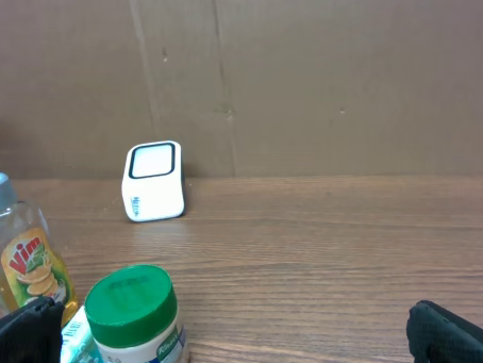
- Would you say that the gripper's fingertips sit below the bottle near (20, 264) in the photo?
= yes
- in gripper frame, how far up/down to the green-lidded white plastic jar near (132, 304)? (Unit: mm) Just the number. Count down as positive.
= 109
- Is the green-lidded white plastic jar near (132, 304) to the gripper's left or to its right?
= left
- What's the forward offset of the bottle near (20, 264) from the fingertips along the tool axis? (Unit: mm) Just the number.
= 178
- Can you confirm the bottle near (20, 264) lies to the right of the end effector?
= no
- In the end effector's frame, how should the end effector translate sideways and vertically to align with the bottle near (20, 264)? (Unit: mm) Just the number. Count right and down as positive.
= (-201, 116)
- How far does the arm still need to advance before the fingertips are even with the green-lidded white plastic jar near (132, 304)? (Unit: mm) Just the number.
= 121
